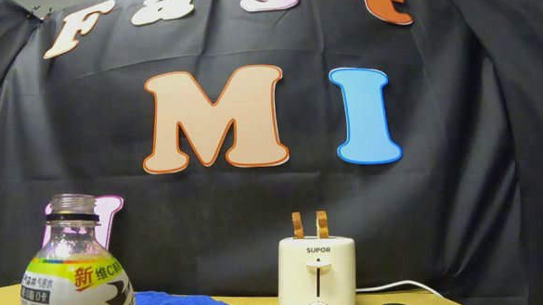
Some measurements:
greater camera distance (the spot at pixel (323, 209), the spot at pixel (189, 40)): The spot at pixel (189, 40)
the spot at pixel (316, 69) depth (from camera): 32.0in
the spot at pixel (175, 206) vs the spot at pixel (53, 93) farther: The spot at pixel (53, 93)
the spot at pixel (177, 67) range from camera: 32.5in
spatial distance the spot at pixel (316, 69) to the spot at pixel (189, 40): 16.0in
